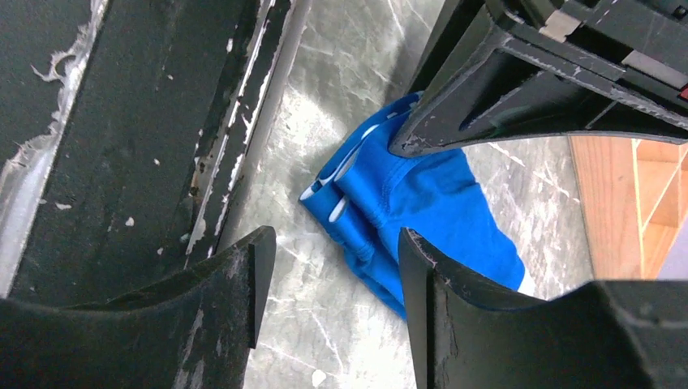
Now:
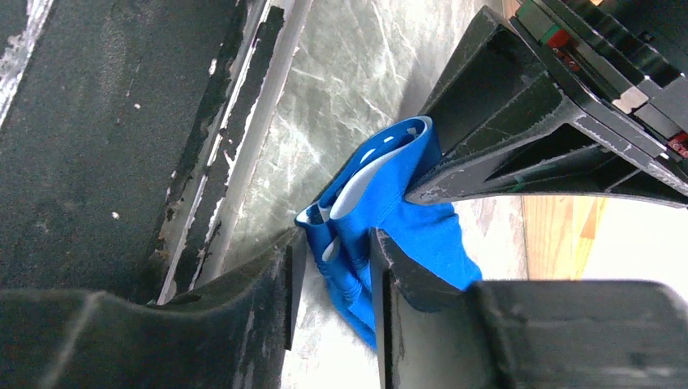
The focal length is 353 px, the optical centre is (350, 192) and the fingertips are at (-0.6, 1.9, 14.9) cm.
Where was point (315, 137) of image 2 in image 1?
[326, 105]
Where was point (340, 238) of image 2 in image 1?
[348, 197]
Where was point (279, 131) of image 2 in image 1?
[291, 100]
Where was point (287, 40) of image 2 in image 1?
[296, 21]
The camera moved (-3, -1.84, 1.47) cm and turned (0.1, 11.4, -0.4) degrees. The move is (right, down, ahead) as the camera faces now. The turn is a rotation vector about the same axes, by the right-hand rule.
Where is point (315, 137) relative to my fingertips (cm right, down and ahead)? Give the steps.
In image 1: (326, 105)
Lens distortion: small
Without the rotation = (326, 105) rotated by (-0.1, -11.4, 0.4) degrees = (254, 102)
Disparity in x = 254 - 315 = -61 px
Pixels from centre = 254 - 350 = -96 px
Depth = (focal length × move right - pixels from centre × move ahead) / disparity = (353 × (-3) - (-96) × 1.47) / (-61) = (-1059 - (-141.12)) / (-61) = -917.88 / (-61) = 15.0 cm
Right of the camera = (x - centre x) × depth / focal length = (315 - 350) × 15.0 / 353 = -1.5 cm
Down from the camera = (y - centre y) × depth / focal length = (137 - 192) × 15.0 / 353 = -2.3 cm
Offset = (right, down, depth) - fingertips = (-1.5, -2.3, 15.0) - (-0.6, 1.9, 14.9) = (-0.9, -4.2, 0.1) cm
Is that point where the fingertips would close? no
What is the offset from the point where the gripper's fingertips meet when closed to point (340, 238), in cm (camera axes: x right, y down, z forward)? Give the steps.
In image 1: (348, 197)
Lens distortion: small
Without the rotation = (348, 197) rotated by (-0.1, -11.4, 0.4) degrees = (277, 197)
Disparity in x = 277 - 340 = -63 px
Pixels from centre = 277 - 350 = -73 px
Depth = (focal length × move right - pixels from centre × move ahead) / disparity = (353 × (-3) - (-73) × 1.47) / (-63) = (-1059 - (-107.31)) / (-63) = -951.69 / (-63) = 15.1 cm
Right of the camera = (x - centre x) × depth / focal length = (340 - 350) × 15.1 / 353 = -0.4 cm
Down from the camera = (y - centre y) × depth / focal length = (238 - 192) × 15.1 / 353 = 2.0 cm
Offset = (right, down, depth) - fingertips = (-0.4, 2.0, 15.1) - (-0.6, 1.9, 14.9) = (0.2, 0.1, 0.2) cm
Is that point where the fingertips would close? yes
